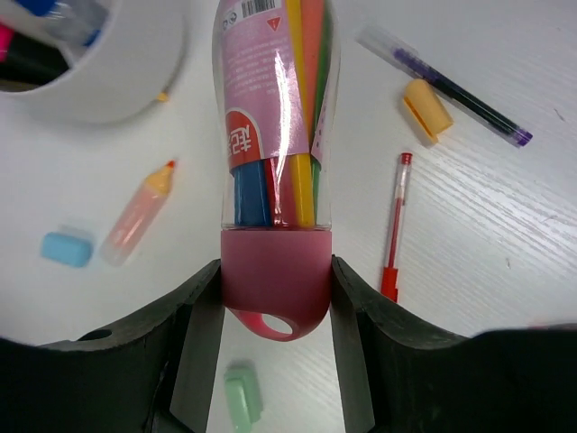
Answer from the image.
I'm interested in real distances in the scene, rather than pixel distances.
The distance of point 245,111 from point 410,134 is about 6.7 in.
The real-world distance between point 128,184 and point 304,210 is approximately 9.3 in.
distance from point 414,89 to point 169,58 is roughly 7.1 in
Between point 169,58 and point 245,111, the one closer to the camera is point 245,111.
